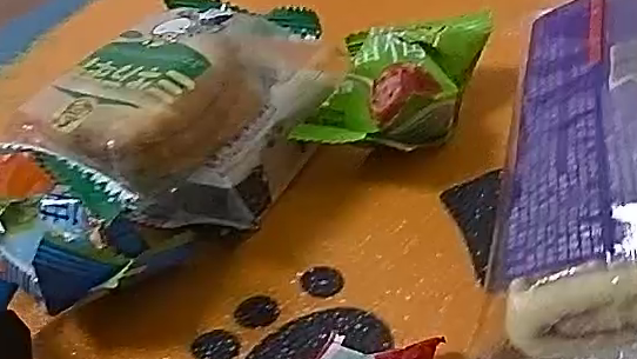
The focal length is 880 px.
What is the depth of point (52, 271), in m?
0.196
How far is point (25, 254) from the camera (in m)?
0.197
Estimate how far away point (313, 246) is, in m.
0.234
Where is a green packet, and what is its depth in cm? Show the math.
Pixel: (408, 78)
Opposite edges: (383, 26), (401, 148)
Size in the image = sqrt((401 - 383)**2 + (148 - 26)**2) = 123 px
Physical size ~ 3.5 cm
Depth = focal length * physical size / size in the image = 880 * 3.5 / 123 = 25.0 cm
